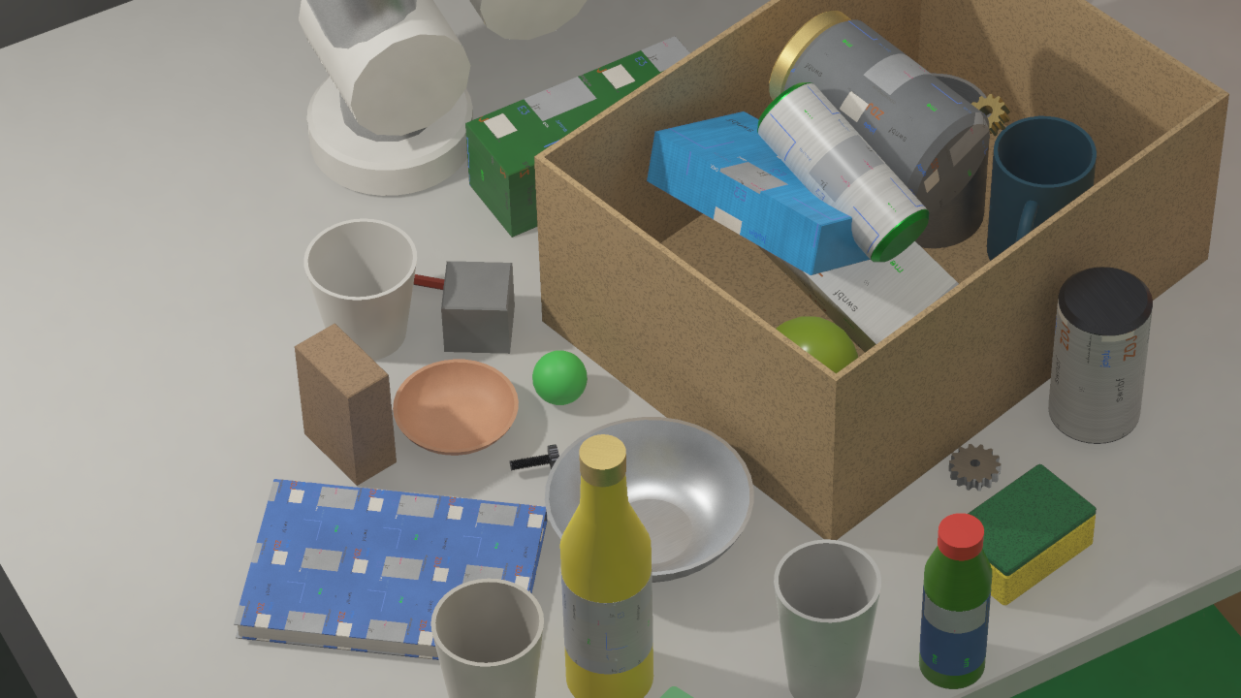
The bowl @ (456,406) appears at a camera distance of 2.88 m.
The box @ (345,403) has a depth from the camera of 2.78 m.
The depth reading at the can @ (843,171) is 2.79 m.
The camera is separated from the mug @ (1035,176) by 2.97 m.
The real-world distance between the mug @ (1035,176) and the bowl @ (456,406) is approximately 0.47 m.
